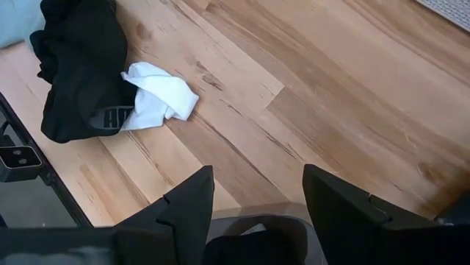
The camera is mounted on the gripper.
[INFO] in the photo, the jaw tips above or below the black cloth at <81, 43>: below
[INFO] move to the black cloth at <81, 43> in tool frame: left by 219 millimeters; up by 57 millimeters; forward by 234 millimeters
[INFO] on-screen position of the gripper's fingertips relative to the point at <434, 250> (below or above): above
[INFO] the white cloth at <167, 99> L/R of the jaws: left
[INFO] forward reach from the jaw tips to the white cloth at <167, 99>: 185 millimeters
